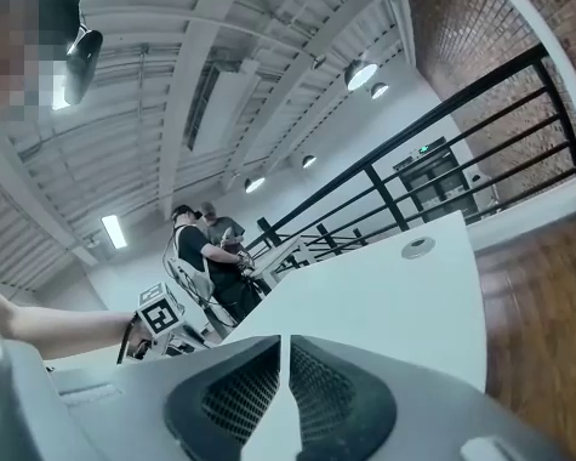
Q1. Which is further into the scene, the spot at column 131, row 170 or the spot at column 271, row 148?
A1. The spot at column 271, row 148.

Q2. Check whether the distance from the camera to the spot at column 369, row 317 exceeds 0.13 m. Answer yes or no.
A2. Yes.

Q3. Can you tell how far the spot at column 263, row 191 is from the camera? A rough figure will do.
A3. 5.5 m.

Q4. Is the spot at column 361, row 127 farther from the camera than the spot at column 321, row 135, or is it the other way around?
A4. The spot at column 321, row 135.

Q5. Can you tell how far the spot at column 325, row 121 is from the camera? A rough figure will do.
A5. 5.2 m.

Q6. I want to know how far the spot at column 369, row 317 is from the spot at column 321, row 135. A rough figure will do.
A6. 6.1 m.

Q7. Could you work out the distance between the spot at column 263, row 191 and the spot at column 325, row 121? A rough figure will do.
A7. 2.9 m.

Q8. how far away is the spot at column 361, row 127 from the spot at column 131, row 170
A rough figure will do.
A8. 5.4 m.

